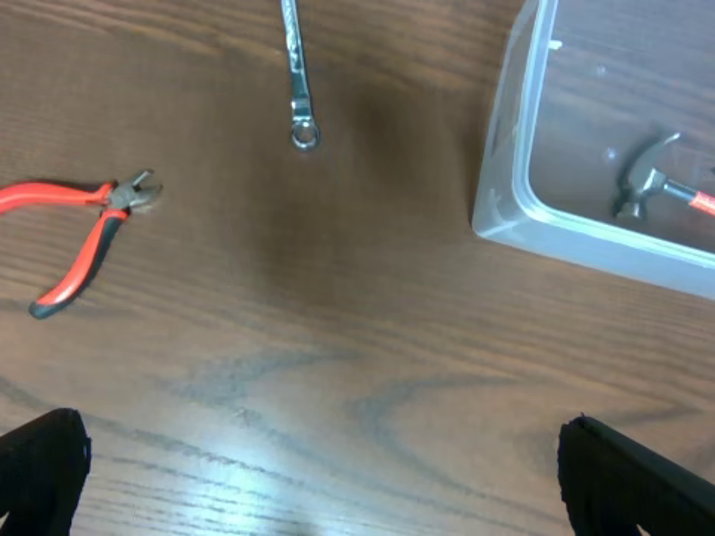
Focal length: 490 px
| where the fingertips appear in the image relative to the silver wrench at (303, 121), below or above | below |
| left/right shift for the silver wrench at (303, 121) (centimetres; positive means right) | -1.4 |
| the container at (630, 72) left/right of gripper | right |
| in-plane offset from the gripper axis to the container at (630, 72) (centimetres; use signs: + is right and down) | (21.5, -4.8) |
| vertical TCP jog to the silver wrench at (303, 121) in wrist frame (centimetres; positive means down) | -1.9 |
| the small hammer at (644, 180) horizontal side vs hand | right |
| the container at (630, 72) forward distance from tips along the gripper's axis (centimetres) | 29.3 |
